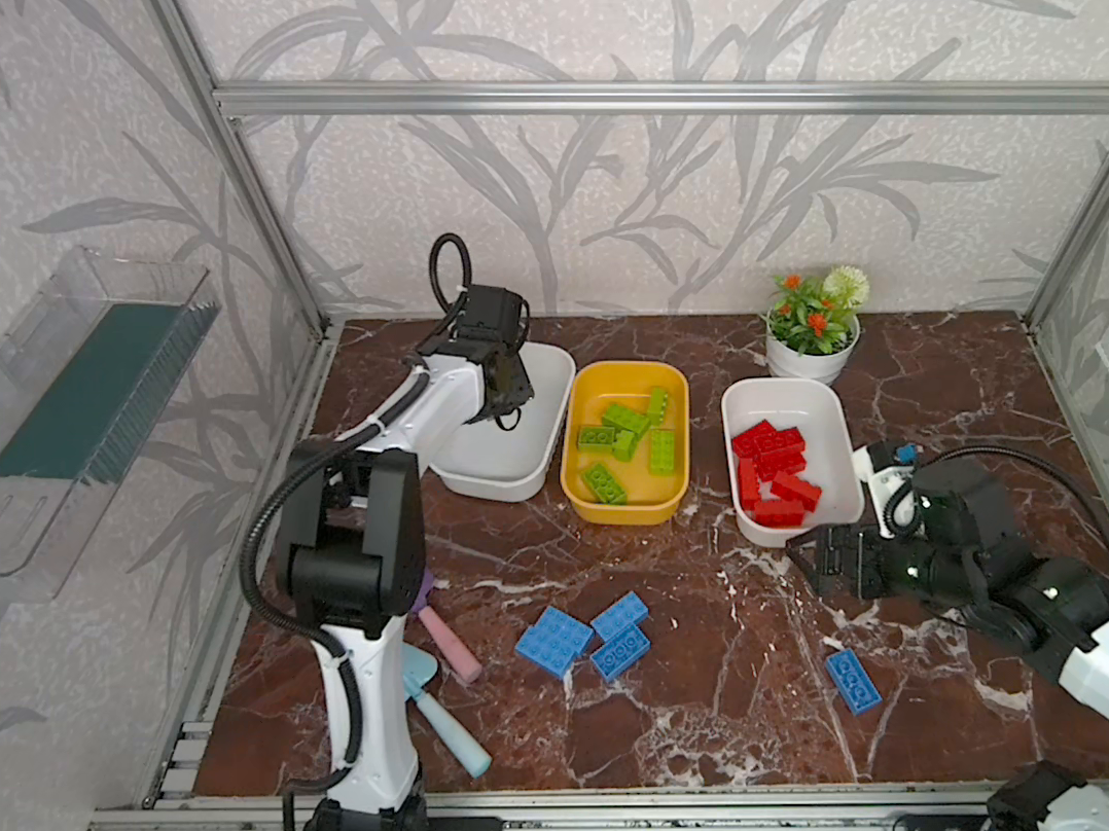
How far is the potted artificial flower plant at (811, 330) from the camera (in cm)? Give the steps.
Edge pixels: (800, 379), (822, 280)
Actual span ~ 14.3 cm
Span in the image = sqrt((822 - 800)**2 + (379 - 280)**2) = 101 px
Focal length ~ 760 px
Distance = focal length * actual span / span in the image = 760 * 14.3 / 101 = 107.6 cm
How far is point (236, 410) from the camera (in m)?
1.06
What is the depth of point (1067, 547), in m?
0.97
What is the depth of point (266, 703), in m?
0.85
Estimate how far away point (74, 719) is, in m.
0.76
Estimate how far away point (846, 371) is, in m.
1.10
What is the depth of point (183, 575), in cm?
93.9
